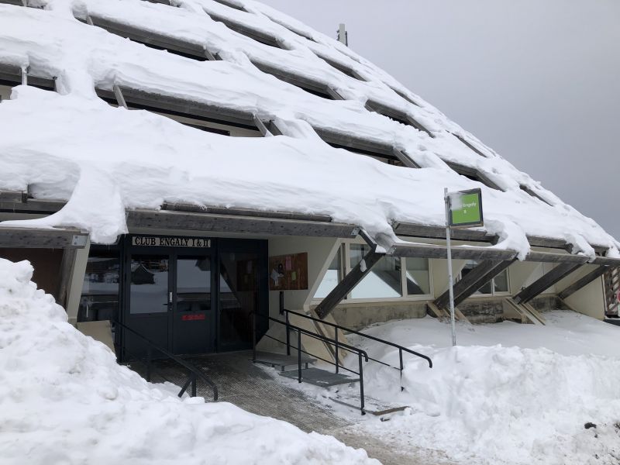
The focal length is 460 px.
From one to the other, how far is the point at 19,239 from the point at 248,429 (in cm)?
323

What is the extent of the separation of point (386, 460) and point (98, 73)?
7.96 meters

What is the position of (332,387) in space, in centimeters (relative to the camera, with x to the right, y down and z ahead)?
(37, 261, 770)

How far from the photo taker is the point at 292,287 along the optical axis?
9500 mm

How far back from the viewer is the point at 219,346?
9.59 m

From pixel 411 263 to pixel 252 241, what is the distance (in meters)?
4.51

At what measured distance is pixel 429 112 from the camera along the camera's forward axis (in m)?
17.8

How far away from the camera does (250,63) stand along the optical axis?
11.8 meters

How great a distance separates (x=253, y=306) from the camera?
33.2ft

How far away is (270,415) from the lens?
633 centimetres

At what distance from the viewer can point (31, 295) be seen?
3828 millimetres

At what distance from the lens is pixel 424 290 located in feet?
40.9

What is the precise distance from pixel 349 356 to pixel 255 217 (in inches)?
154

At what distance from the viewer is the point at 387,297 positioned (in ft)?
38.2

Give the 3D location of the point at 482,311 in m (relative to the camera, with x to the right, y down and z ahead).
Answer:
(5.25, 2.39, 13.96)

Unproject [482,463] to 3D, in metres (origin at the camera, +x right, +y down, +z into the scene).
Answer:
(1.89, 2.53, 5.02)

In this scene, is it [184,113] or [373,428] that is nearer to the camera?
[373,428]

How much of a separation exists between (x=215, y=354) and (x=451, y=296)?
490 cm

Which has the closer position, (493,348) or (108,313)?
(493,348)

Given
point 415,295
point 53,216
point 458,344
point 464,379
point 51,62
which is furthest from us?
point 415,295

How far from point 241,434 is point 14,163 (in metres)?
4.27

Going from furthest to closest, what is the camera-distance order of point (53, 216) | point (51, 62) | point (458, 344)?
1. point (458, 344)
2. point (51, 62)
3. point (53, 216)
